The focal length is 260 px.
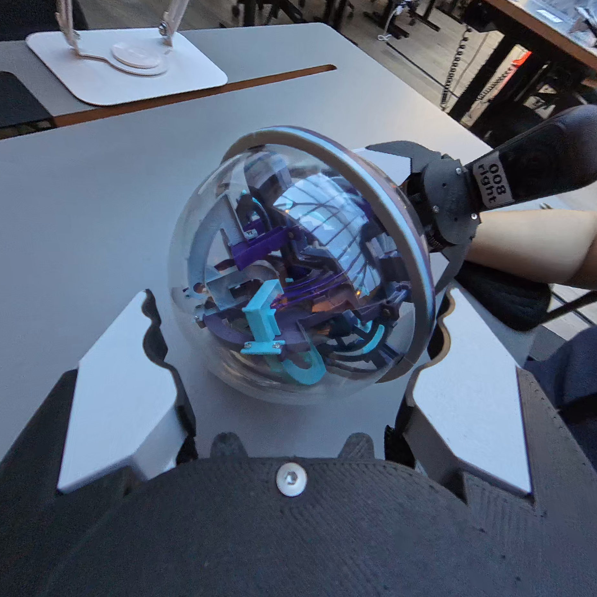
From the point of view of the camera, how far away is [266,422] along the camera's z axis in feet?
0.720

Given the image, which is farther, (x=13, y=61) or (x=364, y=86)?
(x=364, y=86)

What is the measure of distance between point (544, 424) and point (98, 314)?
283 millimetres

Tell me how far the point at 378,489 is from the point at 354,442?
0.011m

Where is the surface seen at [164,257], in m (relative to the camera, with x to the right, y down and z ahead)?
(-0.136, -0.043, 0.263)

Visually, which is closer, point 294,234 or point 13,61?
point 294,234

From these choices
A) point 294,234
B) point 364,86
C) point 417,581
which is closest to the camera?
point 417,581

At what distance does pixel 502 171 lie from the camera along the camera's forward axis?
19.2 centimetres

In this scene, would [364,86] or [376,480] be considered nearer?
[376,480]

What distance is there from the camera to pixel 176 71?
40.1 cm

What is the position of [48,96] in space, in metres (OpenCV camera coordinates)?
(-0.307, -0.248, 0.318)

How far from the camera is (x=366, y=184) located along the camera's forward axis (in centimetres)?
10.3

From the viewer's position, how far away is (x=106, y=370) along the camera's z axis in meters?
0.079

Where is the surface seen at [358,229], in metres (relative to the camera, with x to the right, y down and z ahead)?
(0.026, -0.030, 0.110)

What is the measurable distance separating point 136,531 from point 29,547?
0.066ft

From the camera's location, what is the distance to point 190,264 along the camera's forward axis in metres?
0.135

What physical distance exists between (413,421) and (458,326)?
45mm

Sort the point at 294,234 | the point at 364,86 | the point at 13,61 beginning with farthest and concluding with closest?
the point at 364,86 > the point at 13,61 > the point at 294,234

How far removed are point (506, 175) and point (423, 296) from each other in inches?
6.21

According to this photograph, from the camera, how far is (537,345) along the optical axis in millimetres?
414

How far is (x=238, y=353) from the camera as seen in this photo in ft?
0.437

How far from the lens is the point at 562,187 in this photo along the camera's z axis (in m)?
0.160

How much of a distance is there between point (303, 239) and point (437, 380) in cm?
7.4
